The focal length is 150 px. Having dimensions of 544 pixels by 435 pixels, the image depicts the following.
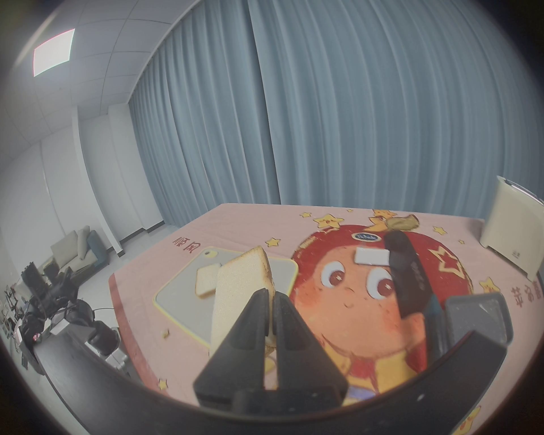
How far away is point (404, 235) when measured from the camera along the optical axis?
7.16 inches

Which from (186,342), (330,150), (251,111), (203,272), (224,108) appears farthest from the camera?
(224,108)

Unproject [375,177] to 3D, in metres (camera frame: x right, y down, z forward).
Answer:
(0.610, -0.239, 0.736)

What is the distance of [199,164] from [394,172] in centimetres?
170.1

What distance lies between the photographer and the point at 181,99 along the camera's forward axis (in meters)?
1.143

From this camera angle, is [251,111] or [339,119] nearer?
[339,119]

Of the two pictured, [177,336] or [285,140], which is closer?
[177,336]

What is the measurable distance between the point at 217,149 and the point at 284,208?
1.097 meters

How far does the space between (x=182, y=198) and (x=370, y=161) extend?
221.3 cm

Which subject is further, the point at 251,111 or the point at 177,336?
the point at 251,111

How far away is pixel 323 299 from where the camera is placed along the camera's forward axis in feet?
0.651

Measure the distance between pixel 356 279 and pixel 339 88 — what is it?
0.941 meters

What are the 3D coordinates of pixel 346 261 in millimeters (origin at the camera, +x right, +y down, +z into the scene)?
(145, 83, 257)

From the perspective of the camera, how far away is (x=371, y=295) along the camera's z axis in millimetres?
181

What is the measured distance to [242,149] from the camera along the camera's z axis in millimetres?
1084

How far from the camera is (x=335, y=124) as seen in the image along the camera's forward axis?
0.717 metres

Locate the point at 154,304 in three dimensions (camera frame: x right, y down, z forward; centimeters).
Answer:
(-23.6, 17.4, 22.2)

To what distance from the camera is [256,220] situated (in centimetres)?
48.9

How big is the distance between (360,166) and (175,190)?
231.7cm

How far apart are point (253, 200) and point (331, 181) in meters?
0.660

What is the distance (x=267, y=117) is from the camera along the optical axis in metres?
0.897

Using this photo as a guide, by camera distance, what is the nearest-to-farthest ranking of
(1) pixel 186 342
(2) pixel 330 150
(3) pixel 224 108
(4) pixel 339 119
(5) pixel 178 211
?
(1) pixel 186 342
(4) pixel 339 119
(2) pixel 330 150
(3) pixel 224 108
(5) pixel 178 211

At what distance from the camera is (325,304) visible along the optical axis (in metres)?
0.191
